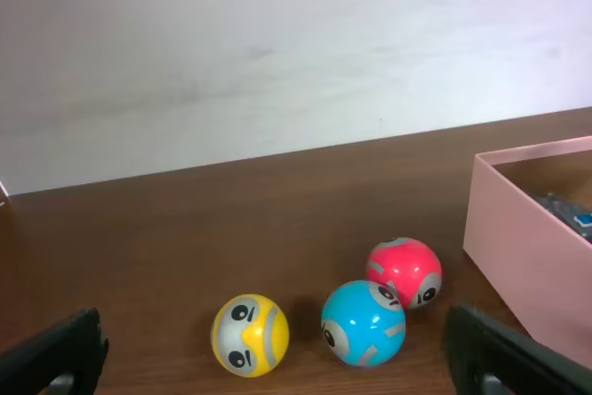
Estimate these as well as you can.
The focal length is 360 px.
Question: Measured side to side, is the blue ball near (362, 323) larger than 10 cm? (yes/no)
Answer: No

